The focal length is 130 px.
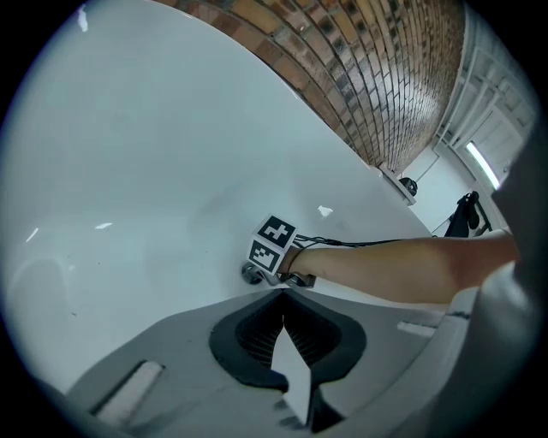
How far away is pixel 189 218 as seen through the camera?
11.71 inches

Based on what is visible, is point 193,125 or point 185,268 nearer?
point 193,125

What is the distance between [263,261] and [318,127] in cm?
38.3

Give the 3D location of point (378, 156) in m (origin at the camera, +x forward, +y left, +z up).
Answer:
(0.892, -0.895, 0.563)

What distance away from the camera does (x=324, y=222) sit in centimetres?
45.9

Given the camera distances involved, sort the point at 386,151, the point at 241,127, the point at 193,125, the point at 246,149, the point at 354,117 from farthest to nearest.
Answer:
the point at 386,151 > the point at 354,117 > the point at 246,149 > the point at 241,127 > the point at 193,125

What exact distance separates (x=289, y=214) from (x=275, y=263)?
0.816ft

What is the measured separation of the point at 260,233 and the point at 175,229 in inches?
9.28

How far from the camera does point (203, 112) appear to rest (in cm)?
18.3

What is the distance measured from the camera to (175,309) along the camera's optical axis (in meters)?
0.25

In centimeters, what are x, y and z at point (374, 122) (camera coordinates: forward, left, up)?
(50.3, -53.6, 54.1)

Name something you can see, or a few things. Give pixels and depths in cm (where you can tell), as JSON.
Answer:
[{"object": "stopper", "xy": [253, 275], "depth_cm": 35.8}, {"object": "brick wall", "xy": [386, 77]}]

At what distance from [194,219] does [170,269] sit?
0.14m

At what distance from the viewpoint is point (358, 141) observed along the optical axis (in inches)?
23.67

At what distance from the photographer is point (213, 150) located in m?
0.25

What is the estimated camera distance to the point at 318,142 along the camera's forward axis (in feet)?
1.12

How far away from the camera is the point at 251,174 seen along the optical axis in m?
0.34

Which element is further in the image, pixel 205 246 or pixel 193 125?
pixel 205 246
